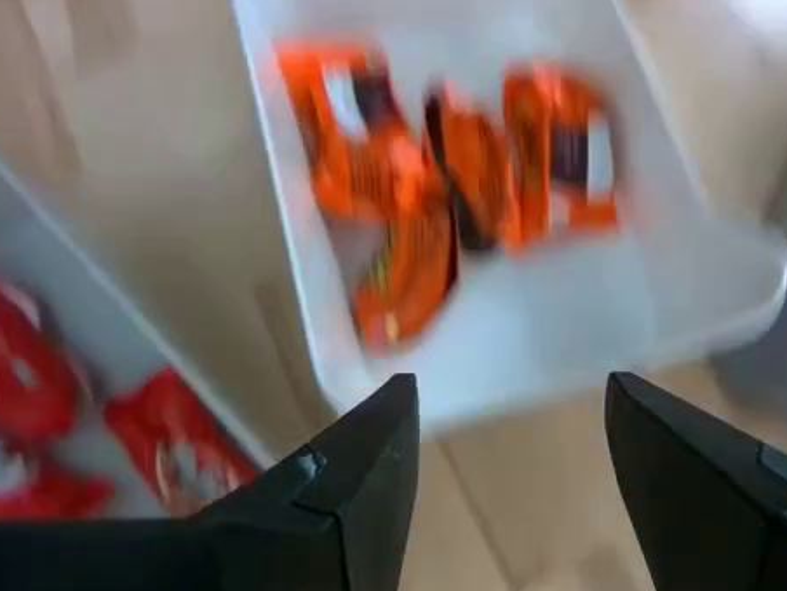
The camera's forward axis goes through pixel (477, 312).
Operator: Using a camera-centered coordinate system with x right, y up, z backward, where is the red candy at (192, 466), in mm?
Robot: (-99, -56, -198)
